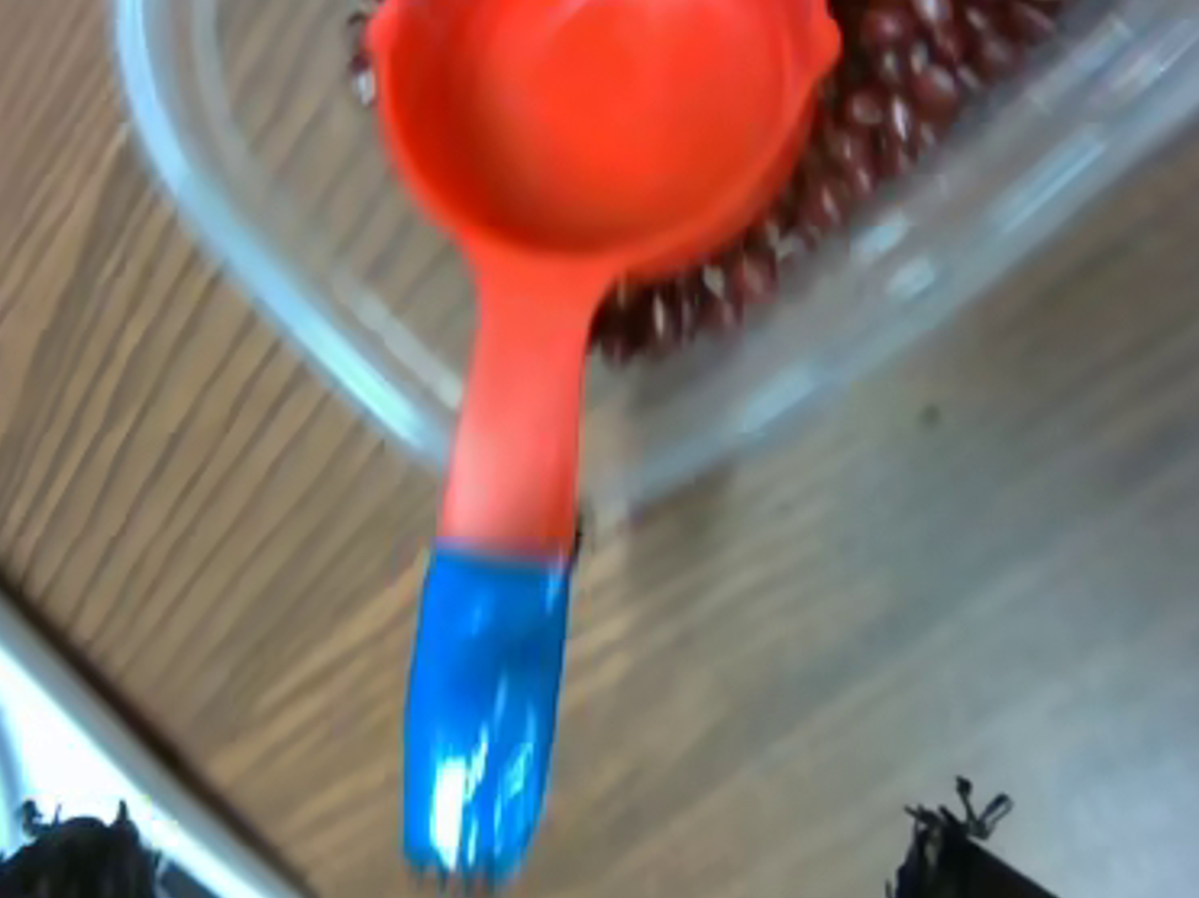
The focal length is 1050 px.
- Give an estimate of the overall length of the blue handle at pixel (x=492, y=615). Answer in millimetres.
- A ruler laid along the blue handle at pixel (x=492, y=615) would read about 48 mm.
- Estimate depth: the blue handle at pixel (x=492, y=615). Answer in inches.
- From the lens, the blue handle at pixel (x=492, y=615) is about 6.0 in away.
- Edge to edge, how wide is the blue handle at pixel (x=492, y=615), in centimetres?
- The blue handle at pixel (x=492, y=615) has a width of 2.2 cm.
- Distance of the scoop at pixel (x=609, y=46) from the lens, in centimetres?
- From the viewpoint of this photo, the scoop at pixel (x=609, y=46) is 16.5 cm away.
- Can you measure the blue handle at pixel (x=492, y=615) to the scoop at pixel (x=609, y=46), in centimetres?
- The real-world distance between the blue handle at pixel (x=492, y=615) and the scoop at pixel (x=609, y=46) is approximately 9.1 cm.
